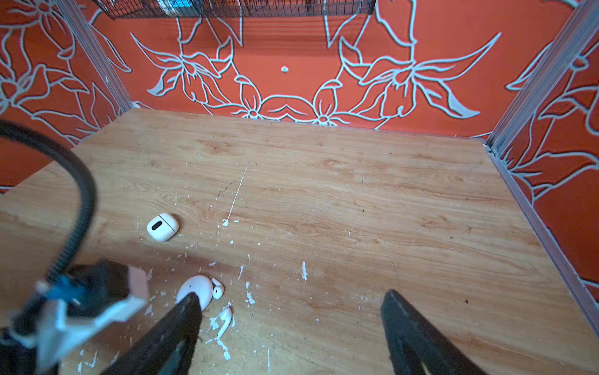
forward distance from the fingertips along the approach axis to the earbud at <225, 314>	0.125 m.
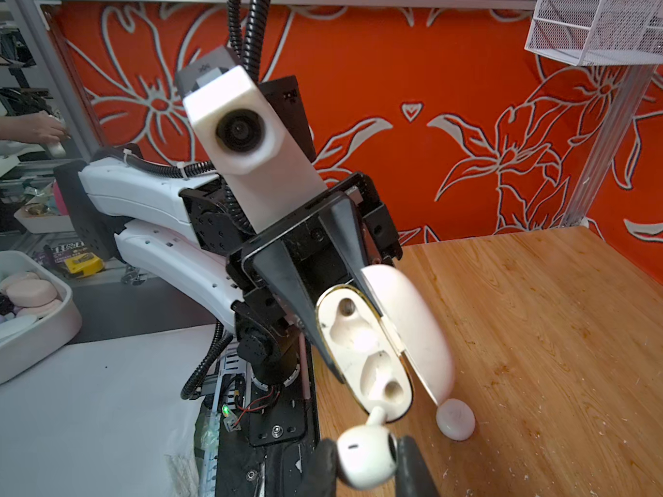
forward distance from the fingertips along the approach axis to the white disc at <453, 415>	0.233 m.
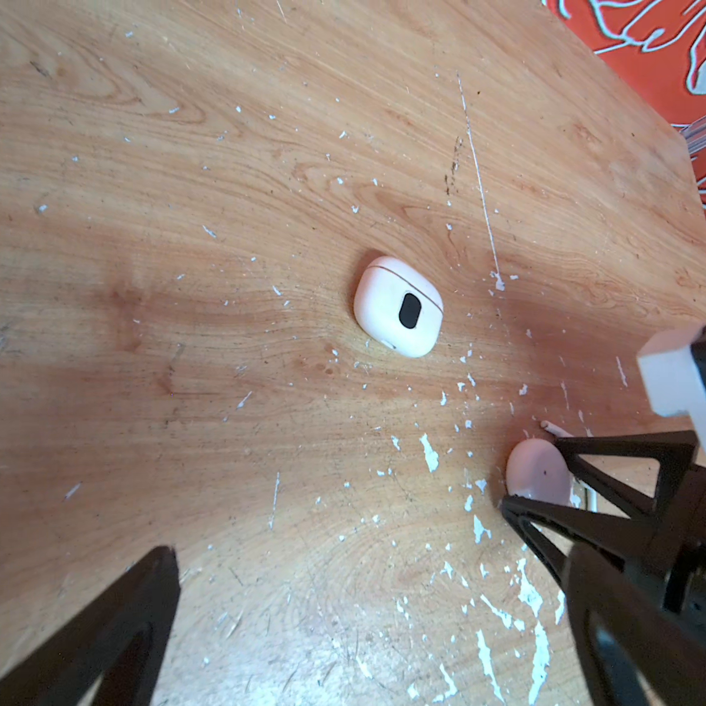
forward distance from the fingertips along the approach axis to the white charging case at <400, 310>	0.134 m.
